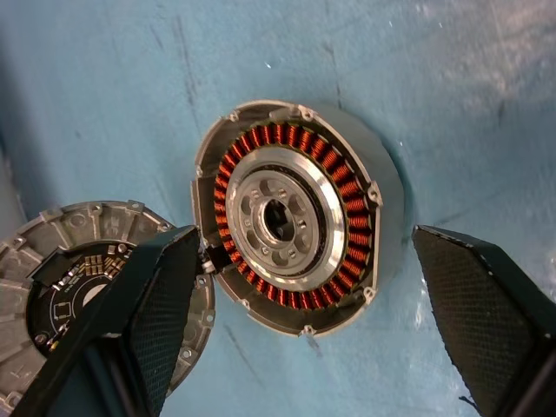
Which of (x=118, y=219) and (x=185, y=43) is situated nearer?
(x=118, y=219)

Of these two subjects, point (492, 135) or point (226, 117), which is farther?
point (226, 117)

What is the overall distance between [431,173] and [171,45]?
16.3 centimetres

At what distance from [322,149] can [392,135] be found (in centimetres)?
3.1

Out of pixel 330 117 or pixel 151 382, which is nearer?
pixel 151 382

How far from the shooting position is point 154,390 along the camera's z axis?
69 millimetres

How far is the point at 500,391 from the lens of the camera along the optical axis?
0.221 ft

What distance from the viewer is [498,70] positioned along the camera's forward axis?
0.351ft

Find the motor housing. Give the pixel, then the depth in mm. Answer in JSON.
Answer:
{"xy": [290, 217], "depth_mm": 134}

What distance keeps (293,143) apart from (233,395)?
0.192 meters

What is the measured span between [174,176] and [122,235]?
0.273 ft

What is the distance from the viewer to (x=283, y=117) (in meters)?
0.128

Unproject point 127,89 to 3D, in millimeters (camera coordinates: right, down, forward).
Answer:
(-108, -87, 242)

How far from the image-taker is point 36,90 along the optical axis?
34.2cm

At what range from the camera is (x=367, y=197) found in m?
0.117

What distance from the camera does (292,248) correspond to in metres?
0.137

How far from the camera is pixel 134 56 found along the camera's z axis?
22.5cm

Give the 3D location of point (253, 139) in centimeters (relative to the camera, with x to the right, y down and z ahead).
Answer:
(-1.0, -2.9, 13.9)
